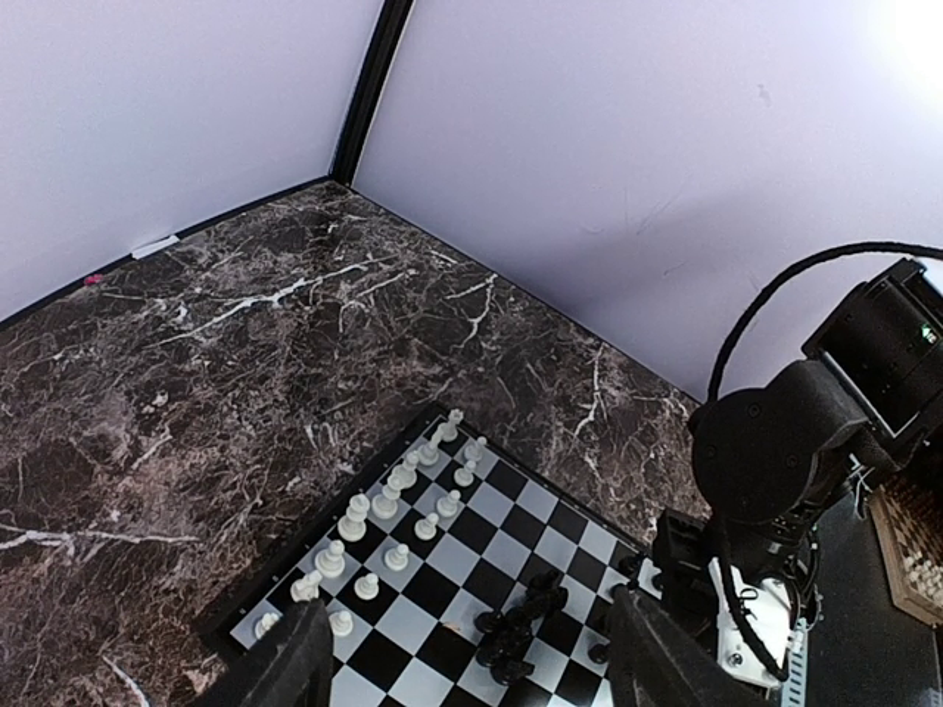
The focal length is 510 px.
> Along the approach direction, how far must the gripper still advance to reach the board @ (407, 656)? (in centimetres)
11.6
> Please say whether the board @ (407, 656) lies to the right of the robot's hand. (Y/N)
N.
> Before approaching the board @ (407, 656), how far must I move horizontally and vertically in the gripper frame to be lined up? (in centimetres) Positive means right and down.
(-3.5, 19.8)
